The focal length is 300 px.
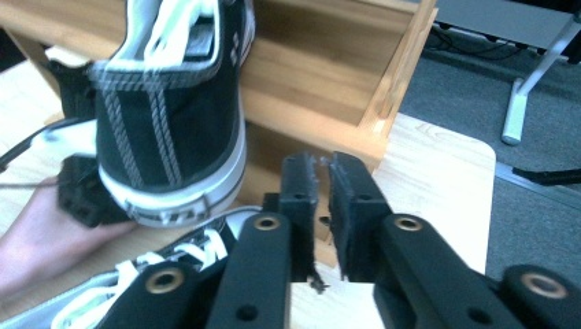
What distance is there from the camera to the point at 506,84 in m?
1.53

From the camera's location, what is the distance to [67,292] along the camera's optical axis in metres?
0.24

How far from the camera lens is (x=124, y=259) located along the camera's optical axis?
32.6 cm

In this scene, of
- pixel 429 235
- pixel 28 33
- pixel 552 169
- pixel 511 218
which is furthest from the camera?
pixel 552 169

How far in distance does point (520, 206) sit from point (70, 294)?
4.359 feet

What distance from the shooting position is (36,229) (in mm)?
255

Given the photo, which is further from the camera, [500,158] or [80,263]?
[500,158]

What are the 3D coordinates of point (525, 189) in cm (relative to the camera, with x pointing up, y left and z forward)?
(-9.9, -90.0, 113.0)

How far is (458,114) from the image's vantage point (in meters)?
1.38

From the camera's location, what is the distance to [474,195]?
391 mm

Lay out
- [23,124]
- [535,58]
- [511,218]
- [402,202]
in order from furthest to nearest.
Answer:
[535,58] → [511,218] → [23,124] → [402,202]

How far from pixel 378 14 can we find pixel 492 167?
28.0cm

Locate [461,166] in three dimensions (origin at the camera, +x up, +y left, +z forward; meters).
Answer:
(-0.004, -0.243, 0.421)

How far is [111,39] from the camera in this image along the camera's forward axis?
25.4 cm

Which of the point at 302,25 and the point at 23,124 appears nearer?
the point at 302,25

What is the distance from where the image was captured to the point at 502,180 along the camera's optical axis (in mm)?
1154

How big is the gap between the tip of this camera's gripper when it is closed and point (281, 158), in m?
0.30

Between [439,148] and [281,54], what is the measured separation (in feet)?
1.00

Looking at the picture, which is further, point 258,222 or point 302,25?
point 302,25

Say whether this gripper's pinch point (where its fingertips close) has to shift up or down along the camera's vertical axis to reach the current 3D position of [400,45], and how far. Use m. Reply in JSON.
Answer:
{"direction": "up", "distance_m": 0.110}

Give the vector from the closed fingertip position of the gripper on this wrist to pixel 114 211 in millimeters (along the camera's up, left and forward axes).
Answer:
(-33, 156, 136)

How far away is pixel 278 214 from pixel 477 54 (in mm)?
2055

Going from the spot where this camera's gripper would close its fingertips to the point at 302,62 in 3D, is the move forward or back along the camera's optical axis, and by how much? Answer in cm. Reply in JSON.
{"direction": "forward", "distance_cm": 13.2}

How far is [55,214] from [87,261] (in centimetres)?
9.4

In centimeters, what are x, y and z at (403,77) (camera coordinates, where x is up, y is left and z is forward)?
(5.5, -7.2, 18.9)

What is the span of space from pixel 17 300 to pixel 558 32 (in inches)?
74.42

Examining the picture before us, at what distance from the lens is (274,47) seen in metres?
0.26
